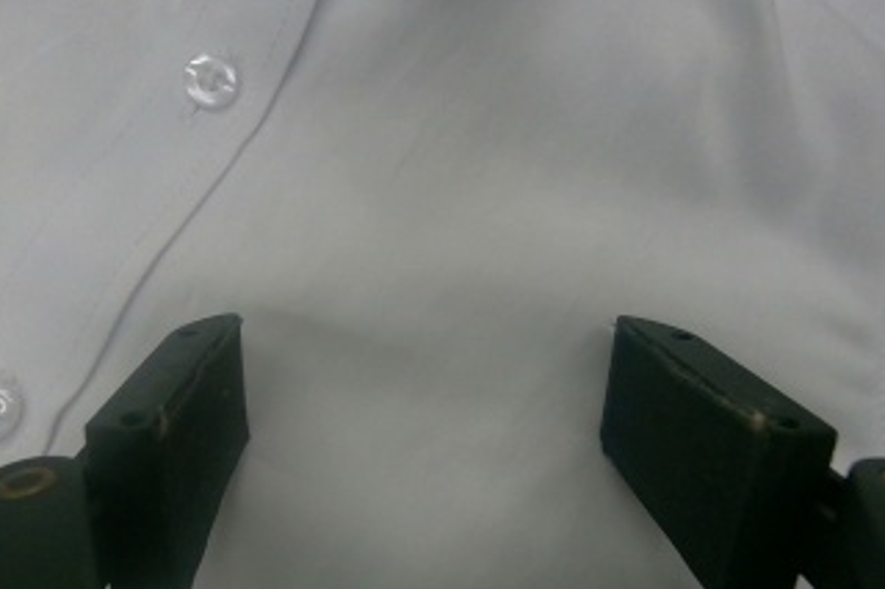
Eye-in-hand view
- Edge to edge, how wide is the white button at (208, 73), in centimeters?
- The width of the white button at (208, 73) is 1.0 cm.
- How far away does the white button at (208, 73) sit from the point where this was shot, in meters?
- From the lens, the white button at (208, 73) is about 0.125 m away.
